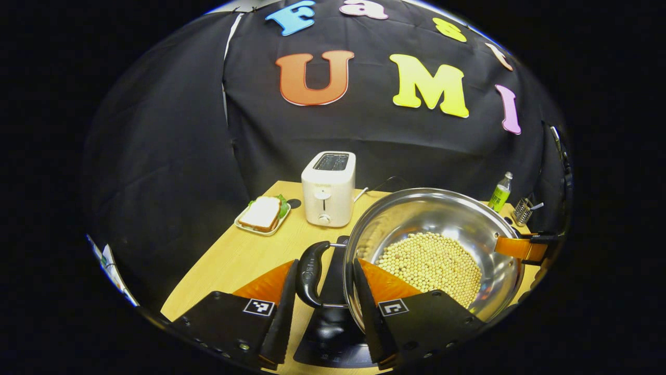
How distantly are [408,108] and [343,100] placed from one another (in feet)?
0.849

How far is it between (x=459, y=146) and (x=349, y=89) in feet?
1.750

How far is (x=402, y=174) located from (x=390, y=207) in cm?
52.7

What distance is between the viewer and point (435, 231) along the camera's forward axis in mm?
212

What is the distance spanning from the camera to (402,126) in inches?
22.39

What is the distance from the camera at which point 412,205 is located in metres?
0.211

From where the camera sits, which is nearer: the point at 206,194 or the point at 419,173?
the point at 206,194

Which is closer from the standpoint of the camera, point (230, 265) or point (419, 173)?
point (230, 265)

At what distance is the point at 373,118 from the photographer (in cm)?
56.9

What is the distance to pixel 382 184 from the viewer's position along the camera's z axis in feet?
2.261

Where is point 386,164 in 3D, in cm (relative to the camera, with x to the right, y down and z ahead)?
(22.7, -12.0, 65.4)

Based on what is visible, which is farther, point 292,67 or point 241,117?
point 241,117

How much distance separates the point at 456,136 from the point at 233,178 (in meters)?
0.992

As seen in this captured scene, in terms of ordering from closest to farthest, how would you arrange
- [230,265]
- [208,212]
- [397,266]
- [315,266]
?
[315,266] < [397,266] < [230,265] < [208,212]

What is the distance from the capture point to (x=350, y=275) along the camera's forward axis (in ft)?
0.383

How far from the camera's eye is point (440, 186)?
25.59 inches

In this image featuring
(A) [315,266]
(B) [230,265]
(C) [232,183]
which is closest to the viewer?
(A) [315,266]

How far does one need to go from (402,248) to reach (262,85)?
2.453 ft

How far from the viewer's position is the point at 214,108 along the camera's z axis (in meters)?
0.468

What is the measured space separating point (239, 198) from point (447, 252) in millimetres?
778

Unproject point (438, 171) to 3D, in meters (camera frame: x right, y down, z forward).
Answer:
(0.473, -0.094, 0.624)

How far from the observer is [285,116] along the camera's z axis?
0.578 meters

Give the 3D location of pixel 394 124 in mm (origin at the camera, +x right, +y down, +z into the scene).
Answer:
(243, -292, 570)
